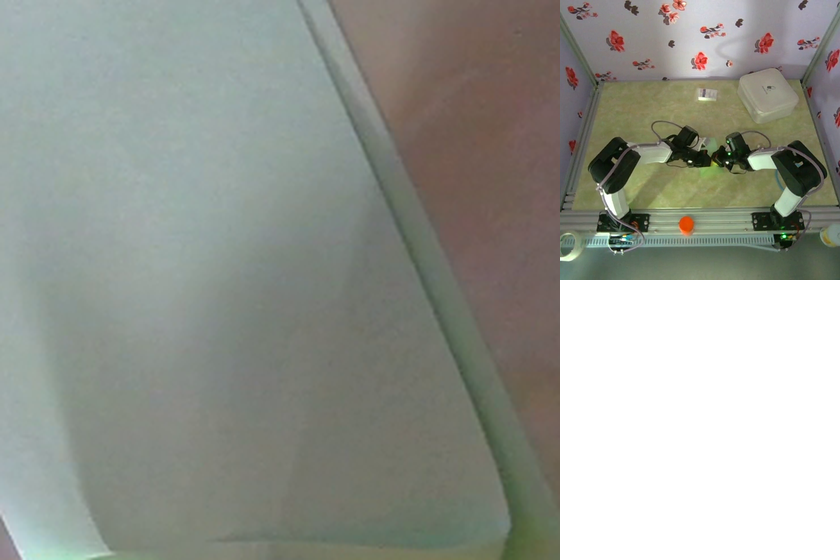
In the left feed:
- What margin of depth does the pale green paper located at (130, 210) have over the point at (417, 259)?
- 23 millimetres
- which of the point at (465, 406) and the point at (62, 148) does the camera see from farther away
[1] the point at (465, 406)
[2] the point at (62, 148)
- [2]
- What's the camera depth reading for the point at (493, 553)?
[1] 117 millimetres
[2] 69 millimetres
- [2]
- Distance from the pale green paper located at (130, 210) to the point at (62, 148)?
- 12 millimetres
- For this image, is the point at (128, 427) less than 40 millimetres away from the camera?
[1] No
[2] Yes
- [1]
- The point at (130, 46) is less than 100 millimetres from camera, true?
[1] Yes
[2] No
- [1]
- Compute the norm of the vector from the point at (493, 553) to the point at (245, 320).
- 29 millimetres
